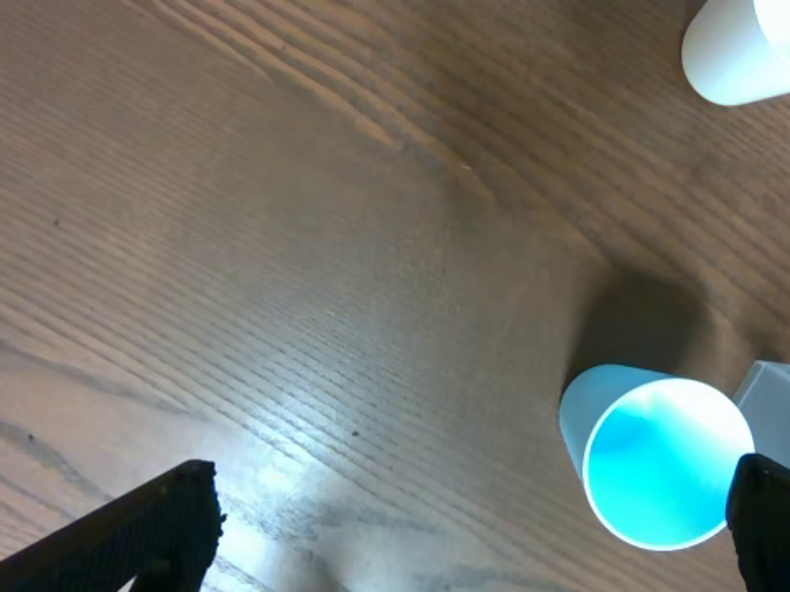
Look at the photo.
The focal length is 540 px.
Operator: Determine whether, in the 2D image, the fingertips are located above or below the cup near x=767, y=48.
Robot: below
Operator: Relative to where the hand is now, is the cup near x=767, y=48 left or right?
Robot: right
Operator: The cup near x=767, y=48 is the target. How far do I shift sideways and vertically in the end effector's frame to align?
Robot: right: 12.9 cm; up: 6.8 cm
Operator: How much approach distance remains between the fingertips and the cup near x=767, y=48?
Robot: 17.6 cm
